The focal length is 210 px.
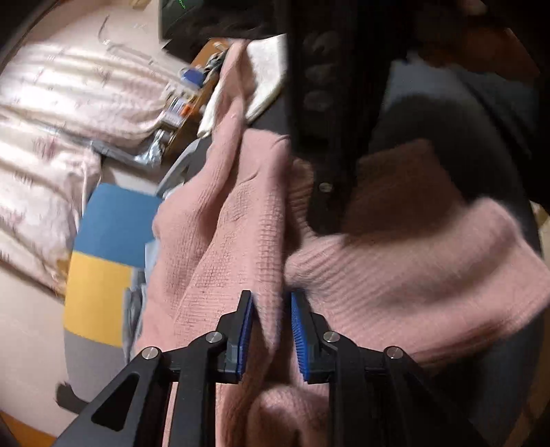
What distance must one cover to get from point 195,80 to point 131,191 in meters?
1.209

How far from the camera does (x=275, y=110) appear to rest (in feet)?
0.858

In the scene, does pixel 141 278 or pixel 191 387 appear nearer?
pixel 191 387

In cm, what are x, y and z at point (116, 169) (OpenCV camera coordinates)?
(-96.5, -44.1, 101.5)

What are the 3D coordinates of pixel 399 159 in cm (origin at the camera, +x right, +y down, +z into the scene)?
(7.9, -4.9, 10.6)

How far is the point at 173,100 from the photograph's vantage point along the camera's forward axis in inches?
42.03

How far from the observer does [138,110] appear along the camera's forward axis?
102.5cm

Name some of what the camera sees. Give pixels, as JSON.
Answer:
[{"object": "pink sweater", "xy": [220, 241]}]

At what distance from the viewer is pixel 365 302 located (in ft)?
0.336

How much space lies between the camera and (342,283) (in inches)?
4.39

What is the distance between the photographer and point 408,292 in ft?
0.287

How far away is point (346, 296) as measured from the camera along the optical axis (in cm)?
11.0

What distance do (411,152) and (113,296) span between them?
1008 mm

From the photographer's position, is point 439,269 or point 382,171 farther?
point 382,171

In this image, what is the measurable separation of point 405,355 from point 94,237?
1085 millimetres

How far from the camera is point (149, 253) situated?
709 millimetres

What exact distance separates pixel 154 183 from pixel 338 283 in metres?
1.383

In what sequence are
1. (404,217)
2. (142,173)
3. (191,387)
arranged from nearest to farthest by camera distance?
1. (191,387)
2. (404,217)
3. (142,173)
